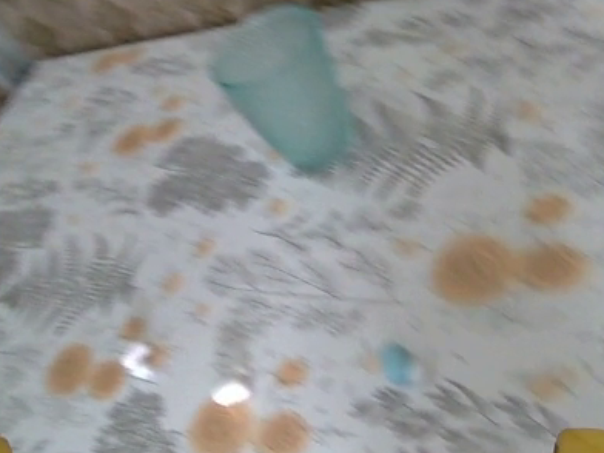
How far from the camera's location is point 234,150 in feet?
1.648

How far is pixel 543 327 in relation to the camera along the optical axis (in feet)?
1.016

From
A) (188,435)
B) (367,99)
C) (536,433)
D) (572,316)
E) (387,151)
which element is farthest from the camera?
(367,99)

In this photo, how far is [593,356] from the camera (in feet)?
0.955

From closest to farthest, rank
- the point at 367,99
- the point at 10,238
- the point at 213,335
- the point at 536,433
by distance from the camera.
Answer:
the point at 536,433
the point at 213,335
the point at 367,99
the point at 10,238

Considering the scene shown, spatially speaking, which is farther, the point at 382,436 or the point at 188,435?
the point at 188,435

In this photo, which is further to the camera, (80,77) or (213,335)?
(80,77)

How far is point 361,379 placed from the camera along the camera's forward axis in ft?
1.094

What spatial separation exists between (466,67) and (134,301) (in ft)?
0.983

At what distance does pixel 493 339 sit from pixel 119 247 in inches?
12.12

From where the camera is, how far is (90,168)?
22.95 inches

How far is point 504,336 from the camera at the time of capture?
31.5cm

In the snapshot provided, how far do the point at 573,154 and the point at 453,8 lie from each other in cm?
18.9

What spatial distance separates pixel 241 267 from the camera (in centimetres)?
42.1

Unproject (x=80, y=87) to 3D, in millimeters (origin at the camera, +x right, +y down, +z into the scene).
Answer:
(-260, -163, 696)

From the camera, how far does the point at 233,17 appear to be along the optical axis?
645mm

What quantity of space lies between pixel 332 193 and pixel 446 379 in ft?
0.531

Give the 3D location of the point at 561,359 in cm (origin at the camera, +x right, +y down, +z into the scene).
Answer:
(12.6, 6.5, 29.7)

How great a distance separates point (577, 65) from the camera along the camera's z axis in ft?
1.322

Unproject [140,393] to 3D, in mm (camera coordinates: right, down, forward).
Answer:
(-106, 110, 391)

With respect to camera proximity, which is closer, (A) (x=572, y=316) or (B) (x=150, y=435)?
(A) (x=572, y=316)

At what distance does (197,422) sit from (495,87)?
29.8 centimetres

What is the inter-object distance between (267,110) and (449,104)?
0.134 m
